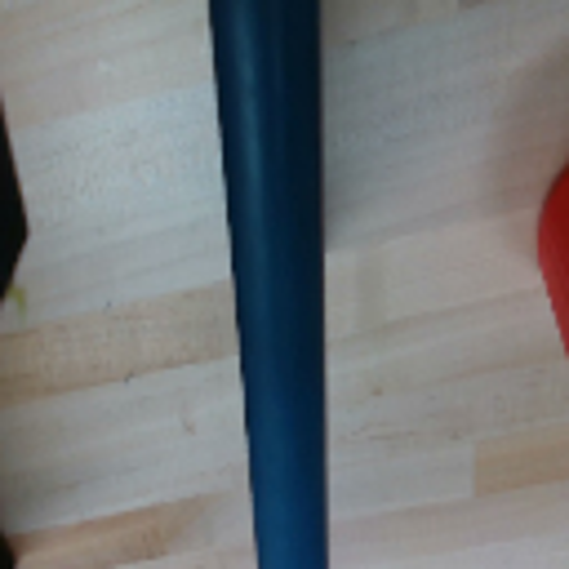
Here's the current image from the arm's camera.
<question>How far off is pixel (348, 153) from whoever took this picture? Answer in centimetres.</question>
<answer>23.1 cm from the camera.</answer>
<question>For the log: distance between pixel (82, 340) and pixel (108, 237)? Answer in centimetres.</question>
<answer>Close to 4.6 cm.</answer>
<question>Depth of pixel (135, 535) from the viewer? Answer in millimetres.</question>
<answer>Roughly 322 mm.</answer>
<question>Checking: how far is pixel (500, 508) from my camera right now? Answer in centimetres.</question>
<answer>32.5 cm or so.</answer>
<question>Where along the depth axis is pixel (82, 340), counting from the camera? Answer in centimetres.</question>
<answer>26.4 cm, roughly.</answer>
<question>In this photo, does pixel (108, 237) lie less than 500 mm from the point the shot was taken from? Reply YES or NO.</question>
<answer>YES.</answer>
